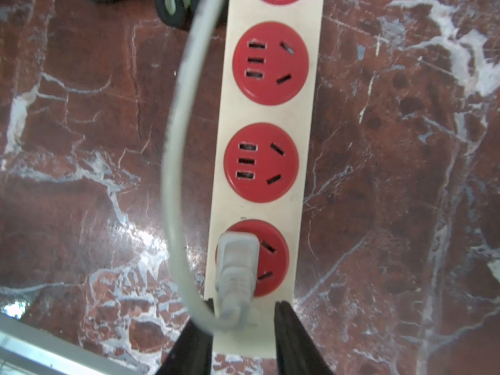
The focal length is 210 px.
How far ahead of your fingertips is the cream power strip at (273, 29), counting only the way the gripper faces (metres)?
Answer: Still 0.060 metres.
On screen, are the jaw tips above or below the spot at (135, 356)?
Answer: In the image, the jaw tips are above the spot at (135, 356).
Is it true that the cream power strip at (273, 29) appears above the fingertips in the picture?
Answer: Yes.
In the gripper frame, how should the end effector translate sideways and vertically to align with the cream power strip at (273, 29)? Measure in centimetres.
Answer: Move the gripper 1.4 centimetres right and 10.7 centimetres up.
